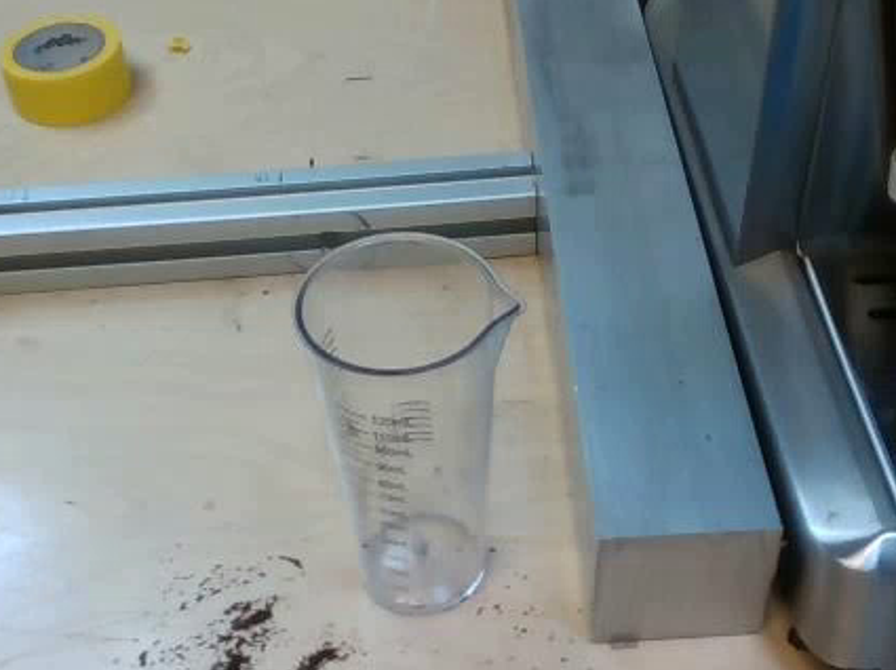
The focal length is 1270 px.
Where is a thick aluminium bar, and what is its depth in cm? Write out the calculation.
Location: (648, 348)
Opposite edges: (550, 290), (711, 270)
Size in the image = sqrt((711 - 550)^2 + (290 - 270)^2) = 162 px
True size: about 5.3 cm
Distance = focal length * true size / size in the image = 1270 * 5.3 / 162 = 41.5 cm
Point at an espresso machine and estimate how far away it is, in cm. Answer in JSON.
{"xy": [848, 348], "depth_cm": 38.2}
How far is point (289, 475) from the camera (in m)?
0.436
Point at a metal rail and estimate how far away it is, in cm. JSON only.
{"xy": [171, 211], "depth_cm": 48.5}
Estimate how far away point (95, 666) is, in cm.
38.9
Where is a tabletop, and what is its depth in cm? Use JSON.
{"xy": [7, 498], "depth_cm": 43.5}
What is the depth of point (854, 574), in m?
0.338
